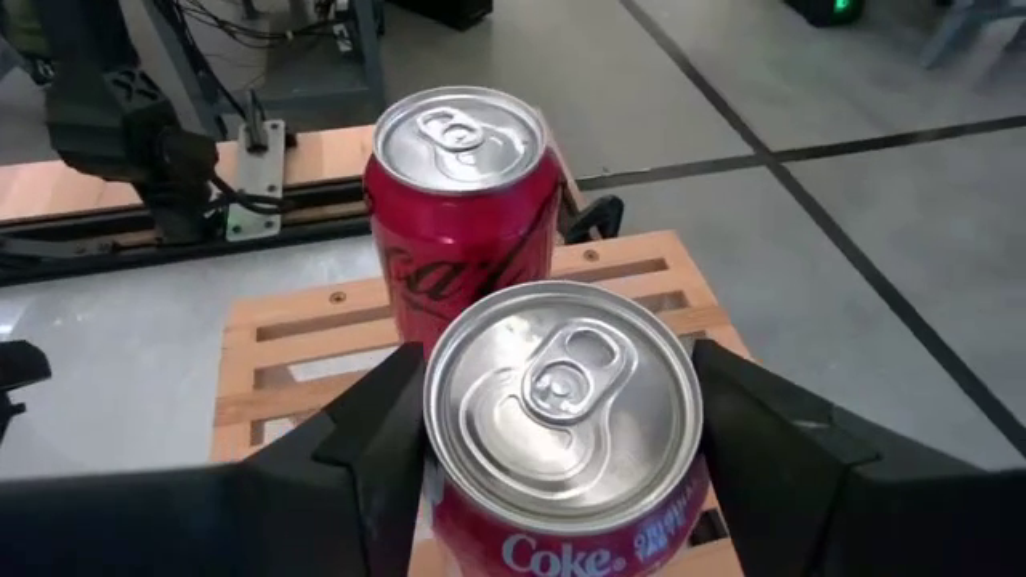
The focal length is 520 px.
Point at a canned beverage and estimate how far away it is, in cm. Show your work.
Pixel: (568, 475)
Edges: (427, 428), (701, 428)
Apparent span = 701 - 427 = 274 px
Real span ≈ 4.9 cm
Depth = focal length × real span / apparent span = 520 × 4.9 / 274 = 9.3 cm
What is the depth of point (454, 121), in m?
0.16
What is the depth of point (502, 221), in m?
0.15
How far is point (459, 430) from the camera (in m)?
0.09
